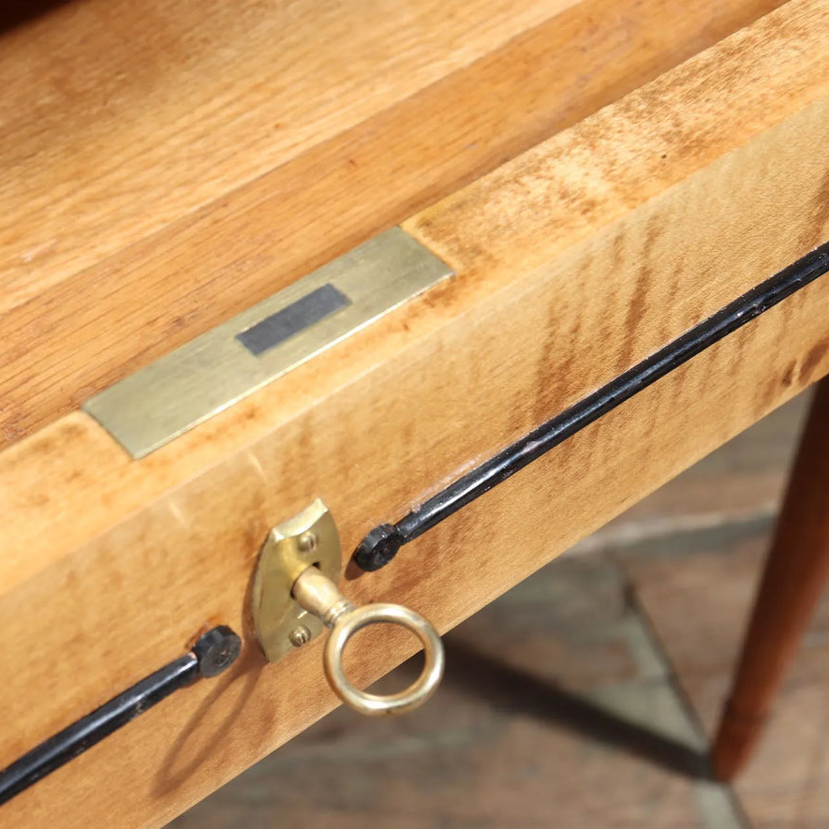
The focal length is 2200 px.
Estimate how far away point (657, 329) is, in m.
0.411
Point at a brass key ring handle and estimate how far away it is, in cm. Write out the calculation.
Position in the image: (323, 602)
Edge pixels: (265, 542), (418, 704)
Span in the image = √((418 − 265)² + (704 − 542)²) = 223 px
Real span ≈ 3.8 cm
Distance = focal length × real span ÷ span in the image = 2200 × 3.8 ÷ 223 = 37.5 cm
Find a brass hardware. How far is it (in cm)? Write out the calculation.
Position in the image: (264, 343)
Edge pixels: (107, 429), (426, 251)
Span in the image = √((426 − 107)² + (429 − 251)²) = 365 px
Real span ≈ 6.2 cm
Distance = focal length × real span ÷ span in the image = 2200 × 6.2 ÷ 365 = 37.4 cm
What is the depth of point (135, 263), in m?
0.419
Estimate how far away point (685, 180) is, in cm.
38.5
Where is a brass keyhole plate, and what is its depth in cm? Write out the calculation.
Position in the image: (285, 571)
Edge pixels: (269, 660), (317, 499)
Span in the image = √((317 − 269)² + (660 − 499)²) = 168 px
Real span ≈ 2.9 cm
Distance = focal length × real span ÷ span in the image = 2200 × 2.9 ÷ 168 = 38.0 cm
